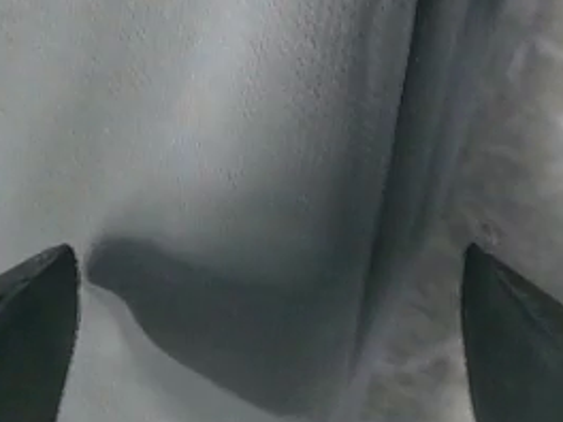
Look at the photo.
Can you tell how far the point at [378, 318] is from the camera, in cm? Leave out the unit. 14.3
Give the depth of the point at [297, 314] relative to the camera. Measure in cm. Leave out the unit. 13.6
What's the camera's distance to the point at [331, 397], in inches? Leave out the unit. 5.7
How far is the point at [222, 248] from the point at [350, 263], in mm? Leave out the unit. 22
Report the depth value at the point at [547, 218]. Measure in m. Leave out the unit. 0.141
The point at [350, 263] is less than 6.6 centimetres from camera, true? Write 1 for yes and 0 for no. 0
